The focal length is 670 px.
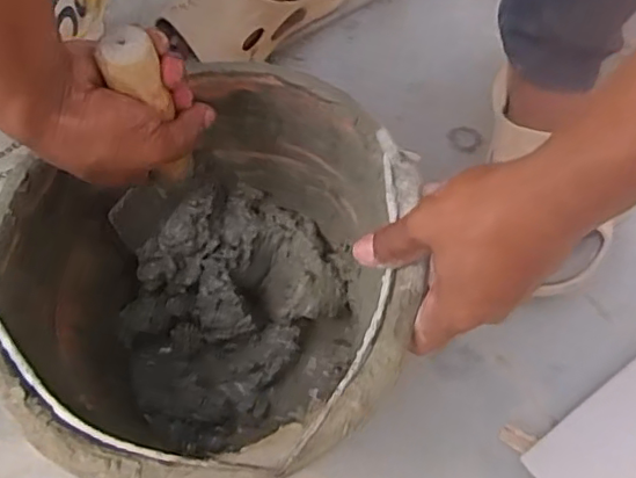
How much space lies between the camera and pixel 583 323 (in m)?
0.572

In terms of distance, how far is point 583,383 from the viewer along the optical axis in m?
0.541

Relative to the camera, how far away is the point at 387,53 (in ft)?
2.316

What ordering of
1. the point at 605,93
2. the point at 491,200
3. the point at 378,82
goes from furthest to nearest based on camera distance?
the point at 378,82
the point at 491,200
the point at 605,93

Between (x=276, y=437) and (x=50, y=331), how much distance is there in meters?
0.187

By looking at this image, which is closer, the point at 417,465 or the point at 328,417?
the point at 328,417

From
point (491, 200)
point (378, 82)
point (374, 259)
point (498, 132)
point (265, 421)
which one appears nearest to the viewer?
point (491, 200)

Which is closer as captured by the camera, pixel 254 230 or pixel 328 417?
pixel 328 417

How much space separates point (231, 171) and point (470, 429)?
0.272 m

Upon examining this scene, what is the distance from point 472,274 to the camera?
1.068 feet

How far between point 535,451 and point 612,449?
0.183 feet

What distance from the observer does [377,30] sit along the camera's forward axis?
71.8cm

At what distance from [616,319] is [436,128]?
0.792 ft

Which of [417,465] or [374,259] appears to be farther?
[417,465]

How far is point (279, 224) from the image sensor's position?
543mm

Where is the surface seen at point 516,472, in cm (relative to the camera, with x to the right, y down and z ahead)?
(14.4, 17.0, 51.1)

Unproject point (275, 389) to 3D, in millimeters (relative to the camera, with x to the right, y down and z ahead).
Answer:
(-34, 114, 522)

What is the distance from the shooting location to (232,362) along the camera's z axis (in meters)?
0.531

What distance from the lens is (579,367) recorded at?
55.0cm

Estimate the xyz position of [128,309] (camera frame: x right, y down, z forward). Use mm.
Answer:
(-152, 55, 531)

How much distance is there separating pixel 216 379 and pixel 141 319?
3.04 inches

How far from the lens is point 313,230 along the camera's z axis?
1.763 feet
